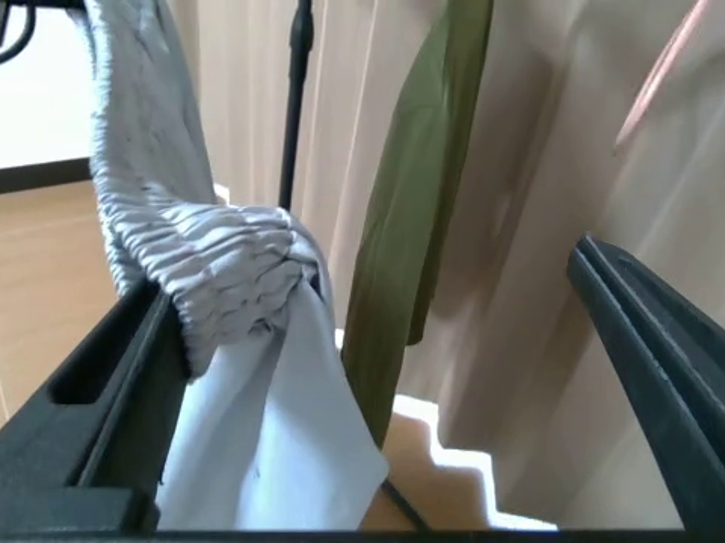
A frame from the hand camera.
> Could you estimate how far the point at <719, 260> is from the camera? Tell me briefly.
From the viewpoint of this photo, the point at <719, 260> is 61.1 cm away.
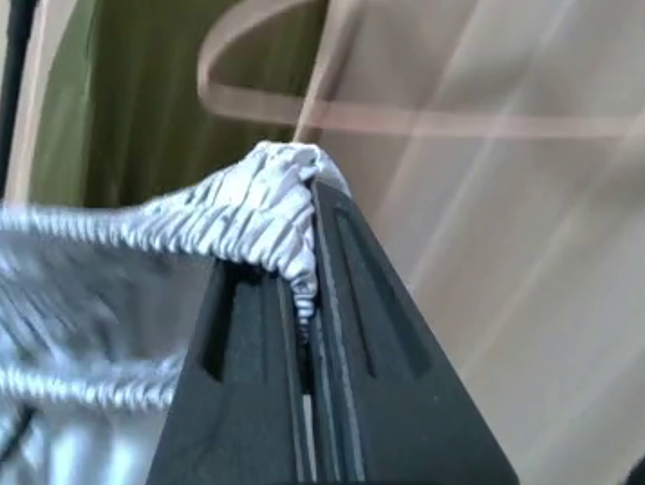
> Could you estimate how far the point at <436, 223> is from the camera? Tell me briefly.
From the viewpoint of this photo, the point at <436, 223> is 73.6 cm away.
